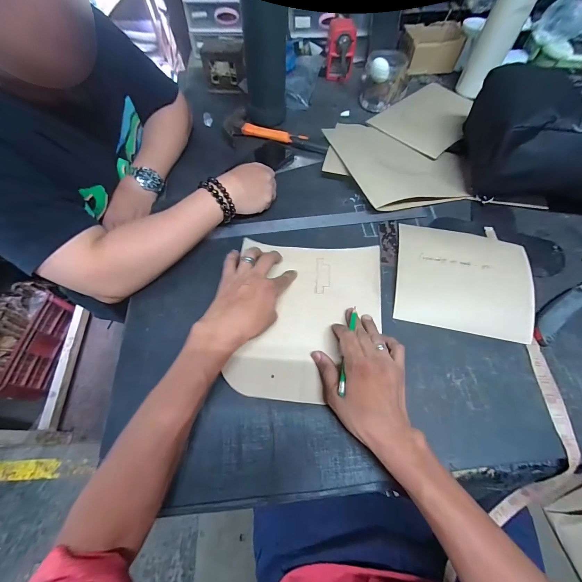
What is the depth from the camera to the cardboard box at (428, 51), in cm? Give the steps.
Opposite edges: (399, 46), (463, 46)
True size parallel to the image plane ~ 18.7 cm
Size in pixels = 463 - 399 = 64 px
Focal length ~ 270 px
Depth = focal length * true size / size in pixels = 270 * 18.7 / 64 = 78.9 cm
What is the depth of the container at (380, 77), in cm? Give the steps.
Opposite edges: (378, 50), (378, 112)
True size parallel to the image plane ~ 16.0 cm
Size in pixels = 112 - 50 = 62 px
Depth = focal length * true size / size in pixels = 270 * 16.0 / 62 = 69.7 cm
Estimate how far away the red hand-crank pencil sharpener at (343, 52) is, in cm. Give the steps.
Opposite edges: (343, 16), (336, 81)
True size parallel to the image plane ~ 18.0 cm
Size in pixels = sqrt((343 - 336)**2 + (81 - 16)**2) = 65 px
Depth = focal length * true size / size in pixels = 270 * 18.0 / 65 = 74.8 cm
